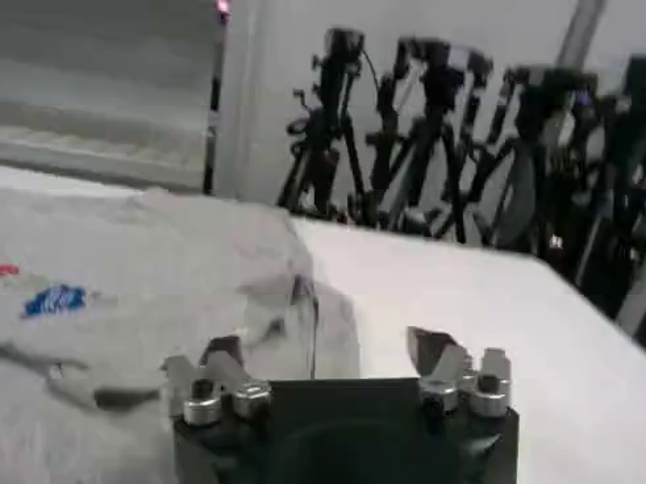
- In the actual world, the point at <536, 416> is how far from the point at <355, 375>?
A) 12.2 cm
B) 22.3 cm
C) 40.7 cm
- A
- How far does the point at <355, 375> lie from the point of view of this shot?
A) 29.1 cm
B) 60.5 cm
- A
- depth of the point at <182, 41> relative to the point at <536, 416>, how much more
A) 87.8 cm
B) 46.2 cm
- A
